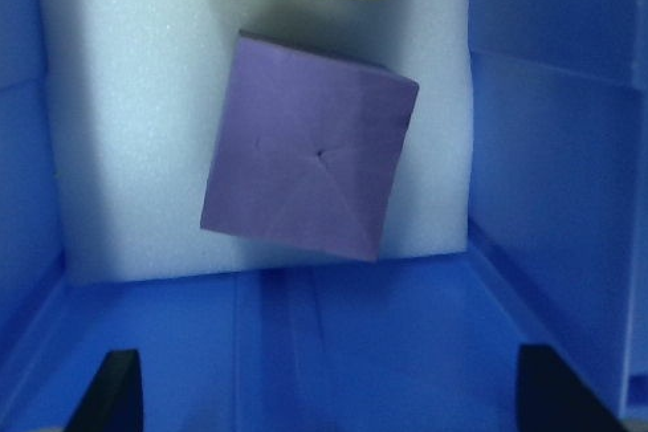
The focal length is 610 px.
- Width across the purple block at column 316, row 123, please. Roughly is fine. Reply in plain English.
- About 56 mm, judging by the image.
